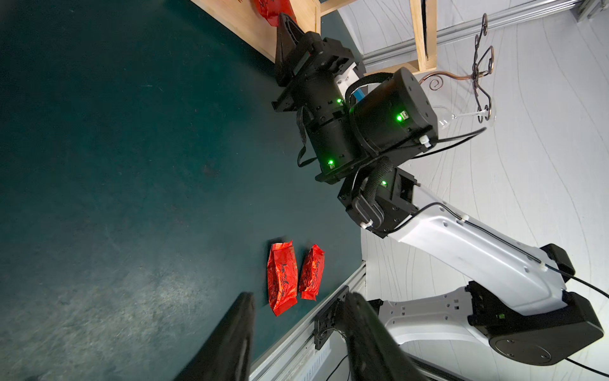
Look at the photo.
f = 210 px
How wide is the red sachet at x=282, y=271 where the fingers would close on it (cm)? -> Looks like 5.1 cm.
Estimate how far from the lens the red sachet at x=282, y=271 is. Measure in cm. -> It's 33.4 cm away.
